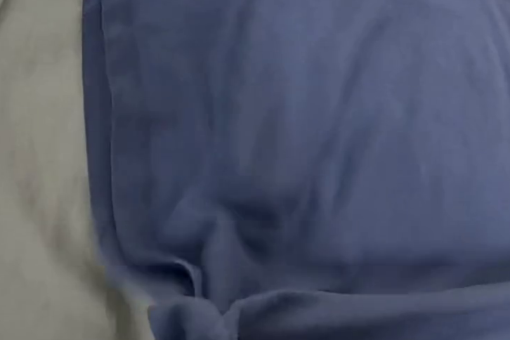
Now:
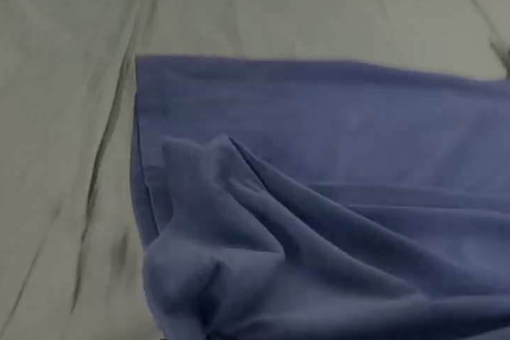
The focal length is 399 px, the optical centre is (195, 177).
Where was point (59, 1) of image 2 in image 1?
out of view
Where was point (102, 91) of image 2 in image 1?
out of view
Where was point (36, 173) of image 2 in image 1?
out of view
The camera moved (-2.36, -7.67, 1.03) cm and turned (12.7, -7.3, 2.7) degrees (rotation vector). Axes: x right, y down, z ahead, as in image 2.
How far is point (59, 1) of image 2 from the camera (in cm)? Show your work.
Same point in image 1: out of view, so can't triangulate
Depth by eye ≈ 35.8 cm
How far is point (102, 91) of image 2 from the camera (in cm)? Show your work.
Same point in image 1: out of view, so can't triangulate
Depth by eye ≈ 29.2 cm
